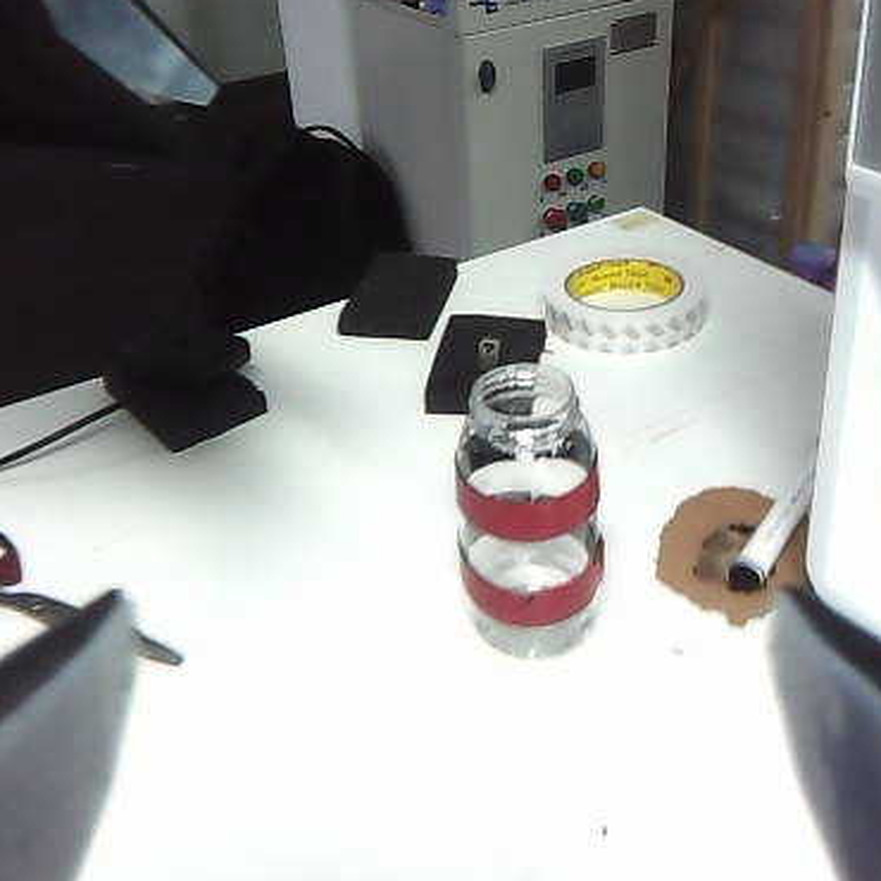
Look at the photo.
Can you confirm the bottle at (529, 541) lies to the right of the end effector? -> Yes
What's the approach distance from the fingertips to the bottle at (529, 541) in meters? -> Approx. 0.281 m
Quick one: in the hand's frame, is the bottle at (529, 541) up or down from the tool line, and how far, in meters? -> 0.232 m down
